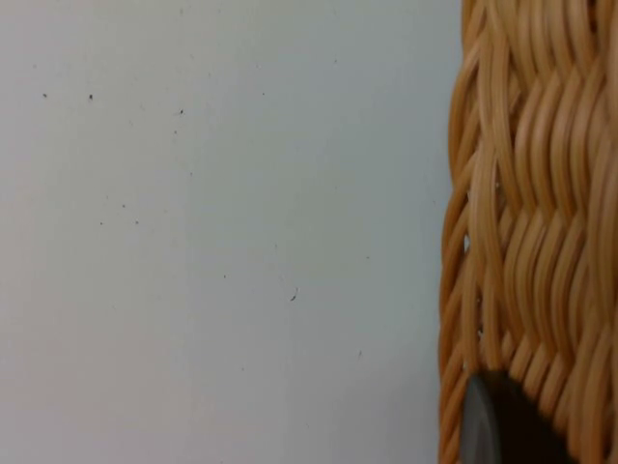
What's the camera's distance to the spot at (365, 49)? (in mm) 263 millimetres
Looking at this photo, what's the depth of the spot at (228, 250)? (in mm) 243 millimetres
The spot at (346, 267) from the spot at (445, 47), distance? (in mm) 111 millimetres
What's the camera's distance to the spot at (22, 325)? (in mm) 209 millimetres
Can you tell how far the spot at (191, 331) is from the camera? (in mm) 239 millimetres
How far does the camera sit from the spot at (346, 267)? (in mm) 272 millimetres
